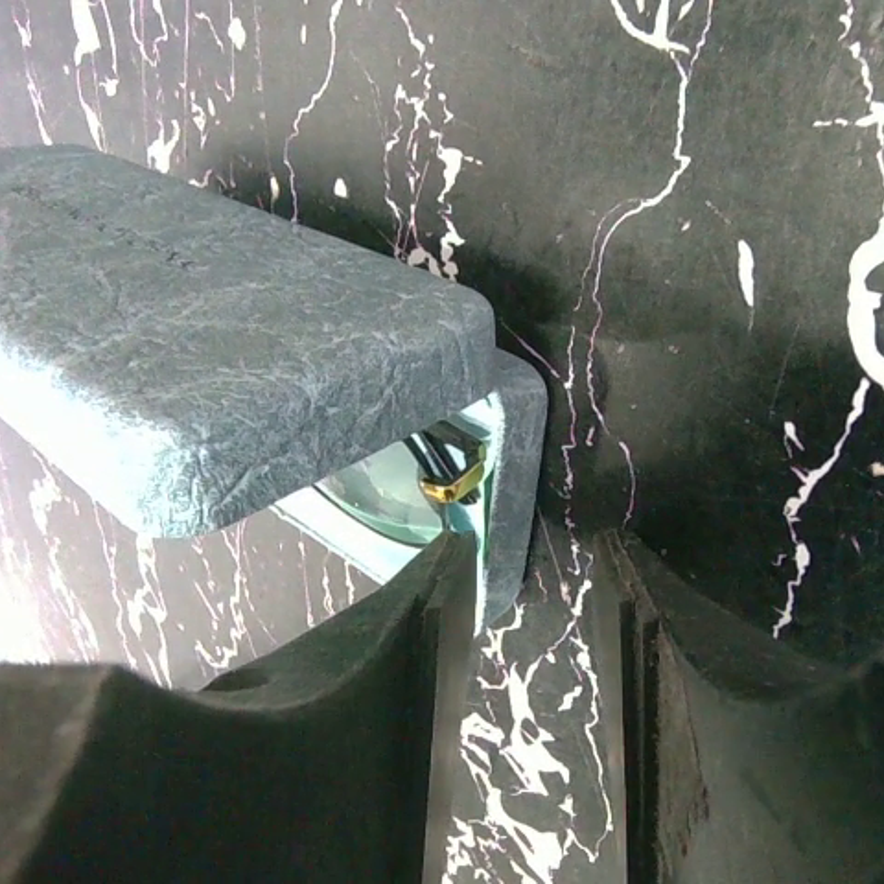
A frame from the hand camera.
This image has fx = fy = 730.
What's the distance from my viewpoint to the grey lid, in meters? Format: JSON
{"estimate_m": 0.099}
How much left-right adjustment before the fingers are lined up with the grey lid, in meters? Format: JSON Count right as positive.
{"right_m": -0.041}
